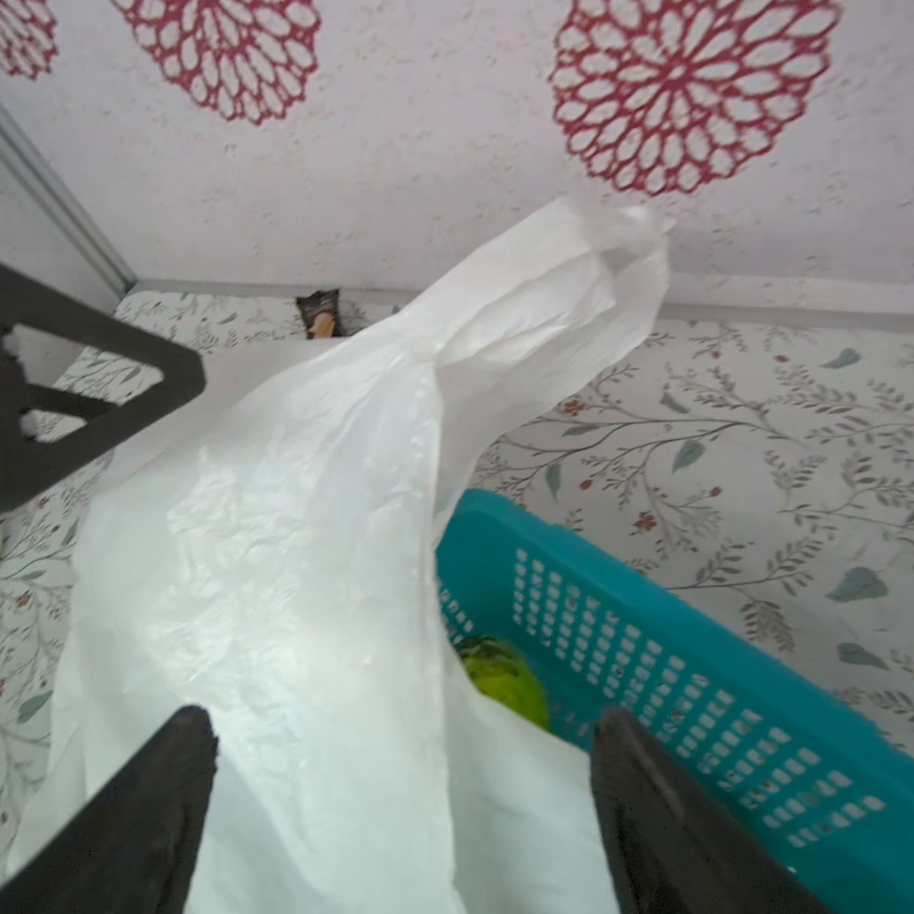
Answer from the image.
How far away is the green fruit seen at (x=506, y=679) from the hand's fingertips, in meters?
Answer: 0.197 m
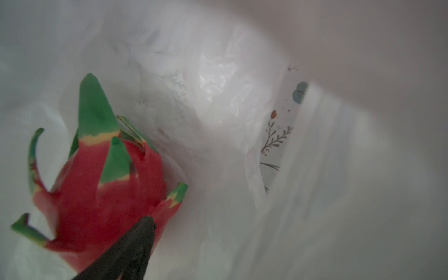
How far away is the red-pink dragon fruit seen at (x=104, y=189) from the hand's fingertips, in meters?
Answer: 0.099 m
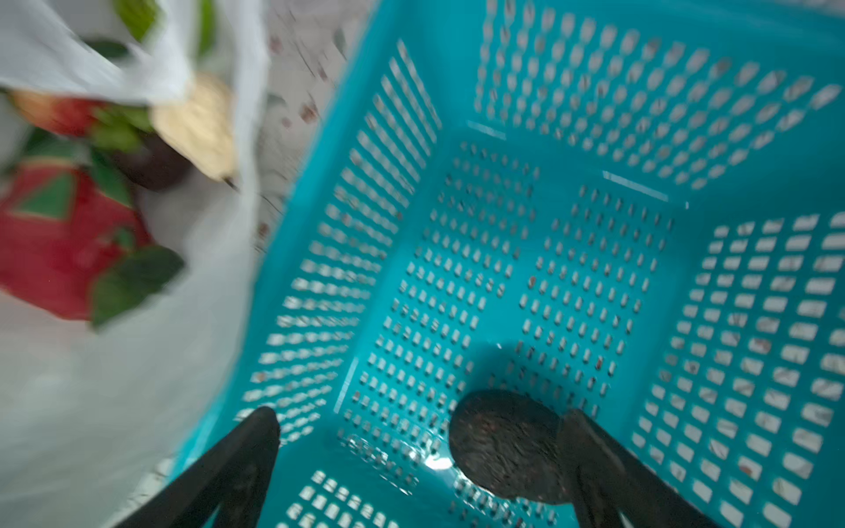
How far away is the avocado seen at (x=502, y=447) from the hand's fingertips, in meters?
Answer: 0.105 m
